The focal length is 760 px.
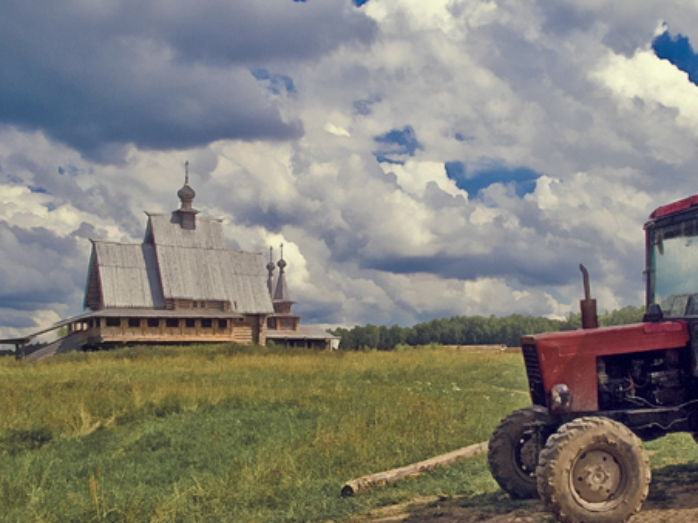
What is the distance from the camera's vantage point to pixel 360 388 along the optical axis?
67.4 ft

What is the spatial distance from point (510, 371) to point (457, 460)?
622 inches

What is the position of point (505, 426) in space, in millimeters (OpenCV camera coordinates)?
(1869, 1972, 8827)

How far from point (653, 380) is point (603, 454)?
4.82 ft

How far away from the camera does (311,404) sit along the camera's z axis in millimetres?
16908

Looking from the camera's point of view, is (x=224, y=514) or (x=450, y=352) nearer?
(x=224, y=514)

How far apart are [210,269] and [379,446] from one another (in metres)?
39.8

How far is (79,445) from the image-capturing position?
13703mm

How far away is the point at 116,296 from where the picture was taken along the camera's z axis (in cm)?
4777

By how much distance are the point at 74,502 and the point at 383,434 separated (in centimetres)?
535

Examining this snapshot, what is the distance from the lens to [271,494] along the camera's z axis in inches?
396

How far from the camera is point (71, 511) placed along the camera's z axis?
9365 mm

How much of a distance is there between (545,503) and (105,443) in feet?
29.7

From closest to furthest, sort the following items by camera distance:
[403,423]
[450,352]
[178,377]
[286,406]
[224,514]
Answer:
[224,514], [403,423], [286,406], [178,377], [450,352]

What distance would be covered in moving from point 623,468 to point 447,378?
17570 millimetres

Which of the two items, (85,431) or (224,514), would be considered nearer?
(224,514)

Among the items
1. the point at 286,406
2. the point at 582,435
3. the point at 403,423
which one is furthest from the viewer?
the point at 286,406

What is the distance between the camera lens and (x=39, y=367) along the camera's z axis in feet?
91.1

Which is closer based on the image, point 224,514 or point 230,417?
point 224,514

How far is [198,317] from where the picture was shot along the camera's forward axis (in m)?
48.8

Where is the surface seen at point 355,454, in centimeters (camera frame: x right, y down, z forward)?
(12, 309, 1198)

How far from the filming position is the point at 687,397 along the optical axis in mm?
8468

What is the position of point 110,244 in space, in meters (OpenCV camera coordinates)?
(-15.15, -1.02, 49.68)
